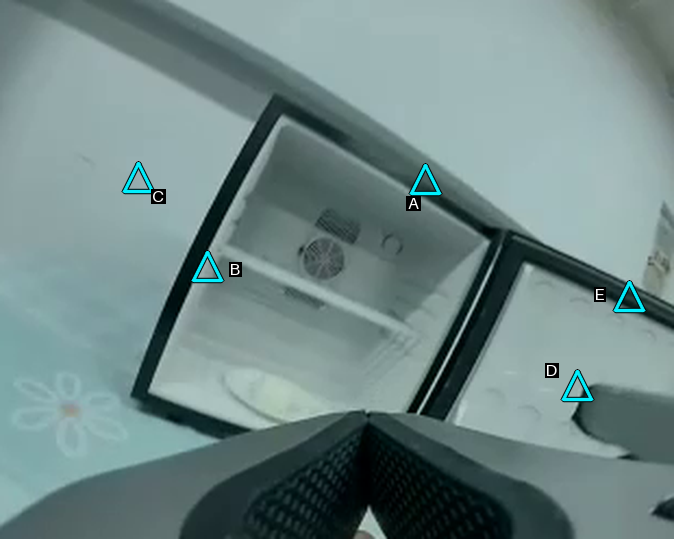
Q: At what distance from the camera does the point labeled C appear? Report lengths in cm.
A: 86.4 cm
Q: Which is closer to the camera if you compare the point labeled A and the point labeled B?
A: the point labeled B
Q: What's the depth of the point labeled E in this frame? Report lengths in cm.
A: 37.4 cm
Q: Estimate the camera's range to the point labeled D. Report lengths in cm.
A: 39.3 cm
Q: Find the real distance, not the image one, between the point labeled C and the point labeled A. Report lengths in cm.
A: 92.2 cm
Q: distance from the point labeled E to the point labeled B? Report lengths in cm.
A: 58.6 cm
